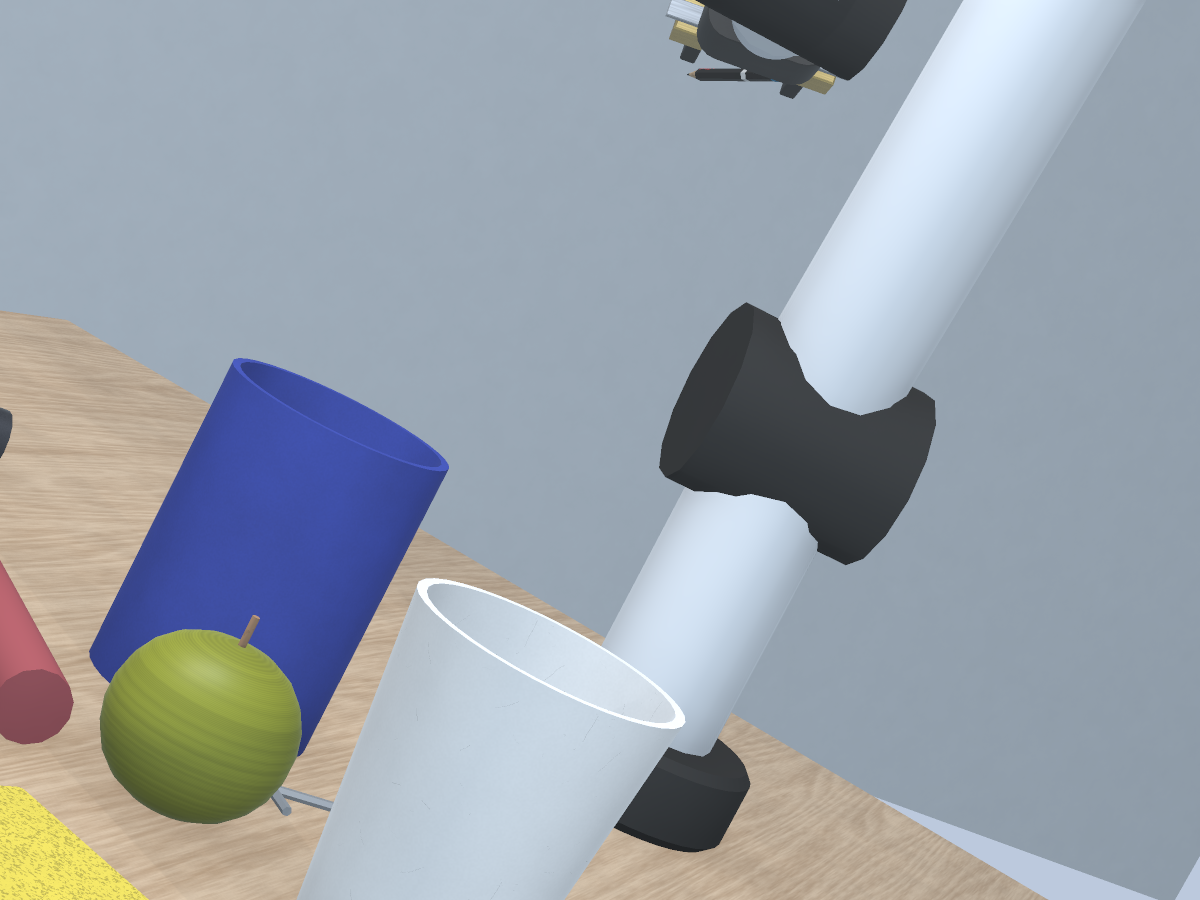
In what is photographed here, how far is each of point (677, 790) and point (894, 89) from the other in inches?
163.95

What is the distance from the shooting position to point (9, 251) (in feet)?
14.312

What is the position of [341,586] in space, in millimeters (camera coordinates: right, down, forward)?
(-88, 46, 835)

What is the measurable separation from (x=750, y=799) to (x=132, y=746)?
467mm

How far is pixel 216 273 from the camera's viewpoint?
14.885 feet

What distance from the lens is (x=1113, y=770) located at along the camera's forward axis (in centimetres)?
590.5

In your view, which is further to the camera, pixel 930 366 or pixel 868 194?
pixel 930 366

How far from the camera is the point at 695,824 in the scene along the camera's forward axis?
3.238ft

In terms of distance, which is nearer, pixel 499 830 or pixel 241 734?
pixel 499 830

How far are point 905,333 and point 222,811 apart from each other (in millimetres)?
359

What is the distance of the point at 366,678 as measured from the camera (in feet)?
3.309

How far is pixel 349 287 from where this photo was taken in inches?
183.34

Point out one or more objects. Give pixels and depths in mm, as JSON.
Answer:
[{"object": "mug", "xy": [278, 530], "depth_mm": 822}]

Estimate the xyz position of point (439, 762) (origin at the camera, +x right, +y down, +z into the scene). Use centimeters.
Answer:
(-4.1, 8.1, 63.5)

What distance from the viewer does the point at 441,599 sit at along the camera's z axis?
0.682 meters

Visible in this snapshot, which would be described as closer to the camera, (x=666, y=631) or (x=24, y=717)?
(x=24, y=717)

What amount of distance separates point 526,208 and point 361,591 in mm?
3946

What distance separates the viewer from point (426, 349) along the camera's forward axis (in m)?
4.768
